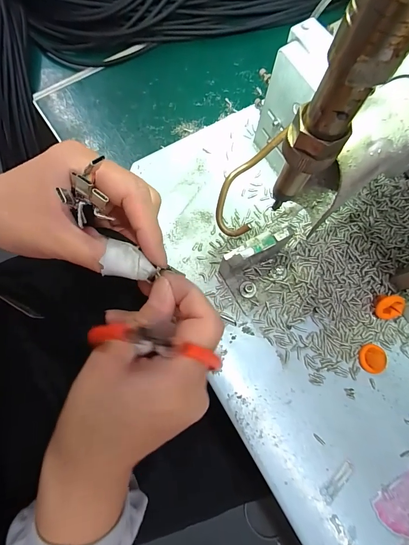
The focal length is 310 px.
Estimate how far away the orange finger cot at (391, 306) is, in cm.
22.6
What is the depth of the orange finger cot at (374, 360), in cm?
21.8
